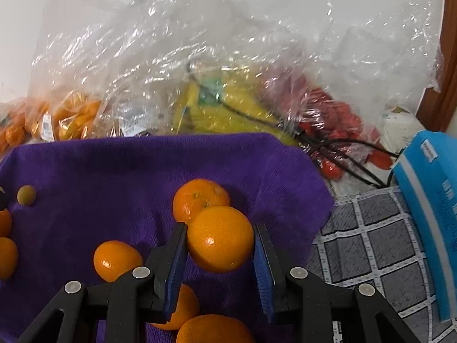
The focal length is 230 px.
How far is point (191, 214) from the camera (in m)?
0.154
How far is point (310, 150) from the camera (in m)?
0.198
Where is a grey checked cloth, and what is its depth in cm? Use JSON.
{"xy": [369, 241], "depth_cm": 14.8}
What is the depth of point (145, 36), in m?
0.218
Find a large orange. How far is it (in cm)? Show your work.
Pixel: (220, 237)
Edge pixels: (187, 239), (253, 239)
Apparent size = 253 - 187 = 66 px
True size: about 3.1 cm
Distance = focal length * true size / apparent size = 230 * 3.1 / 66 = 10.8 cm
